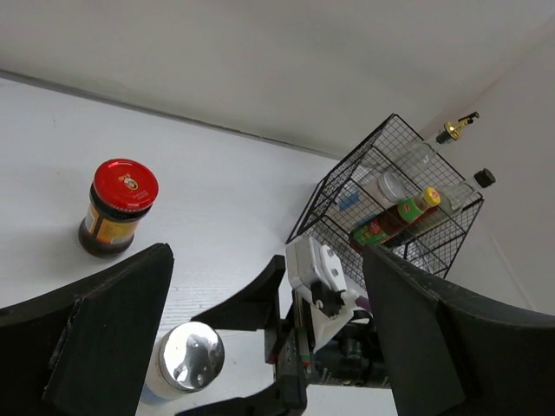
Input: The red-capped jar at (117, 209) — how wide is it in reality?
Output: 0.057 m
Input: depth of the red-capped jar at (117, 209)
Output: 0.353 m
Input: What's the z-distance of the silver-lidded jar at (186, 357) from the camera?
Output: 0.289 m
